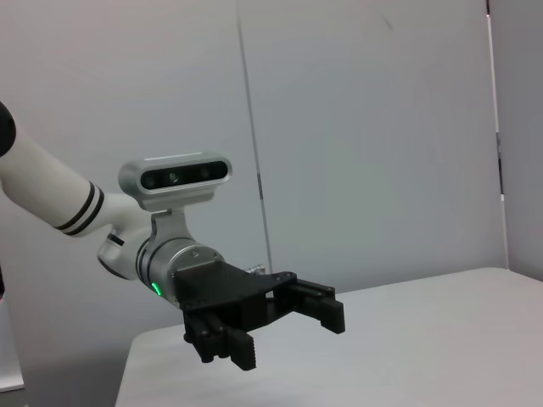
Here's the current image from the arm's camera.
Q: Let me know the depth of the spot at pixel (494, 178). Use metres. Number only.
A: 0.91
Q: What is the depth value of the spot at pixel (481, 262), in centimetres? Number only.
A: 93
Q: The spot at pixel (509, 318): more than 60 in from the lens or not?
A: no
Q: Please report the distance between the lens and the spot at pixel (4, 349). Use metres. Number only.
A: 1.31
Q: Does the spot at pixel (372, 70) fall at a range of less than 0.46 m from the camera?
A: no
